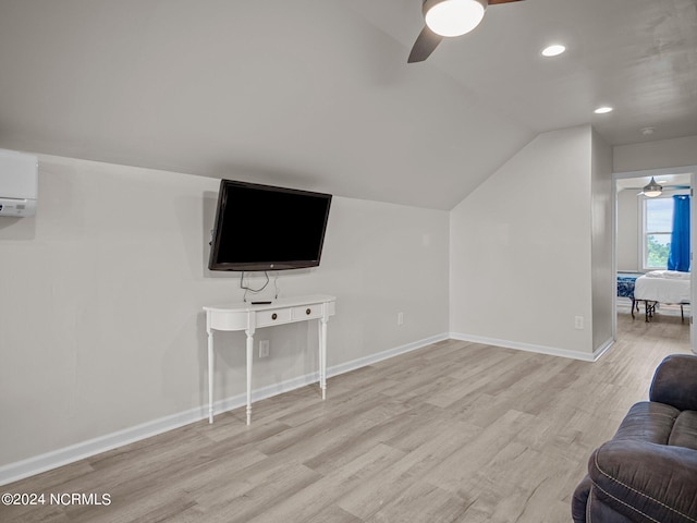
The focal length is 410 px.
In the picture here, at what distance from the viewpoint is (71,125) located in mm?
2109

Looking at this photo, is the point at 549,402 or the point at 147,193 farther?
the point at 549,402

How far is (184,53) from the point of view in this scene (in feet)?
6.71

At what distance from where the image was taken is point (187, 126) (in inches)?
95.7

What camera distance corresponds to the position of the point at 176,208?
2711 millimetres

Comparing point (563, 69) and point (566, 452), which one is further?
point (563, 69)

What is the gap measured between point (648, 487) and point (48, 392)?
2.67 meters

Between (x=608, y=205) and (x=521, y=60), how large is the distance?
2.93 m

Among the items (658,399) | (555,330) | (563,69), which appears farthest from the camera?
(555,330)

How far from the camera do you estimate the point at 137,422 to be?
2549mm

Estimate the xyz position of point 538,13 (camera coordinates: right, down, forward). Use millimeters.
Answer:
(1058, -1379, 2291)

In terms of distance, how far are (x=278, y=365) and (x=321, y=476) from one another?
1.31 metres

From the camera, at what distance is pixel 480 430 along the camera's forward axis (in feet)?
8.87

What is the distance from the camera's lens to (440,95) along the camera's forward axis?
10.6 ft

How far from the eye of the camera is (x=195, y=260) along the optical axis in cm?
281

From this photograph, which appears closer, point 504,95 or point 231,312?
point 231,312

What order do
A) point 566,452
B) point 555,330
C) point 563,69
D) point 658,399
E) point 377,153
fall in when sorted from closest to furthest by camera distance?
1. point 658,399
2. point 566,452
3. point 563,69
4. point 377,153
5. point 555,330

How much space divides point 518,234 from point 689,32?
8.44ft

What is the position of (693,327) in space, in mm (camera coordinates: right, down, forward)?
(3931, 751, 4695)

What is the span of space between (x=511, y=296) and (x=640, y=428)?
3348 mm

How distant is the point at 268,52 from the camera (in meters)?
2.24

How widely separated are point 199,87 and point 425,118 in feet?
6.14

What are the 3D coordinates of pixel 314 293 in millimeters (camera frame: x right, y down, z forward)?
(-304, 285, 3652)
